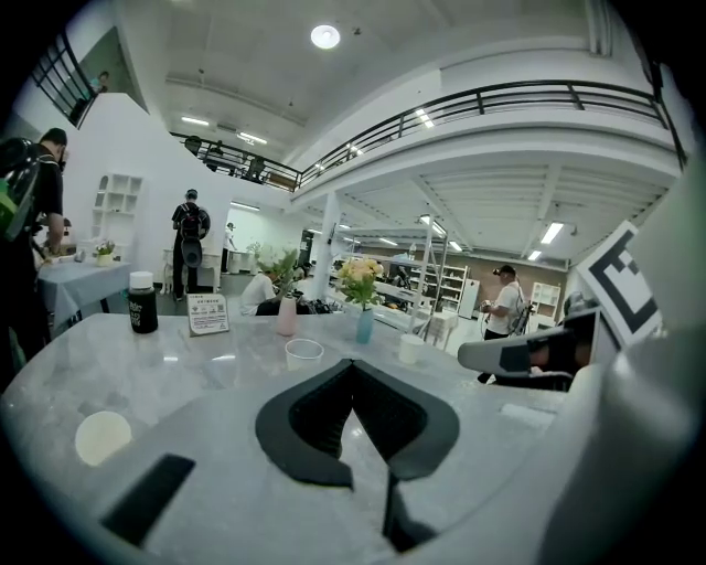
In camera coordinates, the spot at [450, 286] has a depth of 5.39 meters.
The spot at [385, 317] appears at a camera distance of 2.19 meters.
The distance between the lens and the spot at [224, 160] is 3.37 meters.
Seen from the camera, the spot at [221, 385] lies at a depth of 0.24 meters.
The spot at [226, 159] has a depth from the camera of 3.38 meters.
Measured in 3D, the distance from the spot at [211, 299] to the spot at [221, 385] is 0.27 meters.
